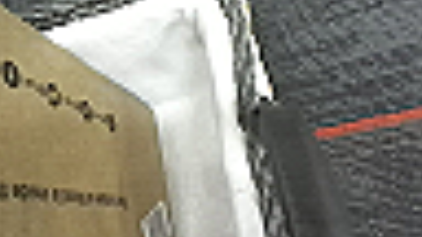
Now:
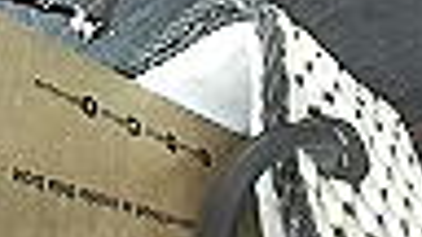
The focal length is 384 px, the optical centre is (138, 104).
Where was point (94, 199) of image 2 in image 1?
moved
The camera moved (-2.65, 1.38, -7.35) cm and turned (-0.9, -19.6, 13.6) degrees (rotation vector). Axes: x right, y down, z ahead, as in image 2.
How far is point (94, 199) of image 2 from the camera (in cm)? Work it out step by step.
Same point in image 1: it moved, so can't triangulate
Estimated depth ~ 16.5 cm
